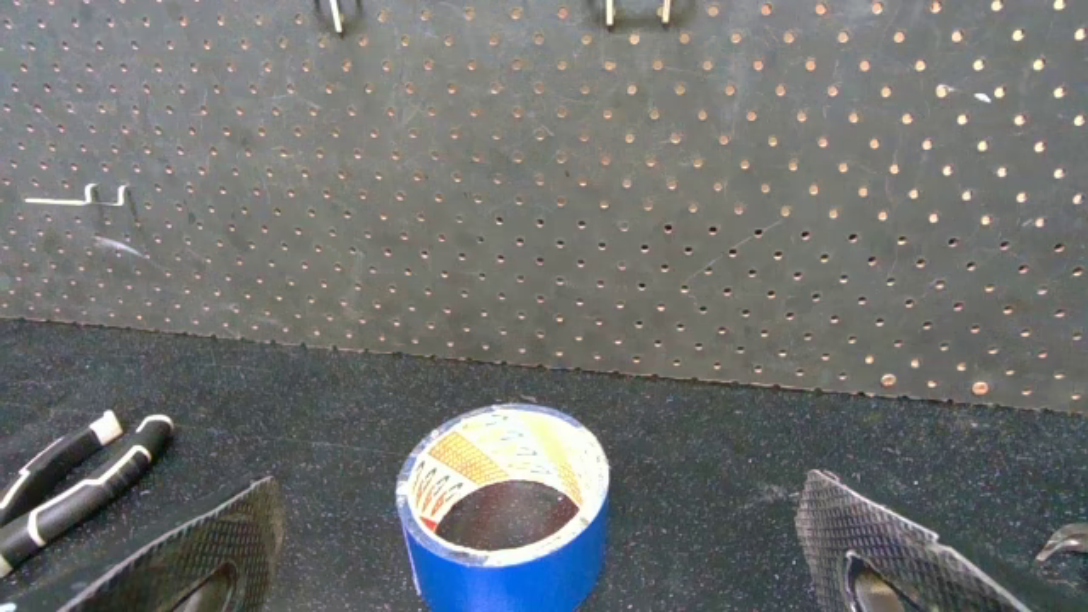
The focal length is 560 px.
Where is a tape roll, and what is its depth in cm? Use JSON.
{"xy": [504, 475], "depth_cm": 28.6}
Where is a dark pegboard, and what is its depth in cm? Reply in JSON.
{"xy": [750, 194], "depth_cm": 31.1}
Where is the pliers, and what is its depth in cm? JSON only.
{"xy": [36, 521], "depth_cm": 27.5}
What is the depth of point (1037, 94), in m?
0.267
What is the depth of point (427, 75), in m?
0.319
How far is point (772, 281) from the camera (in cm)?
33.0
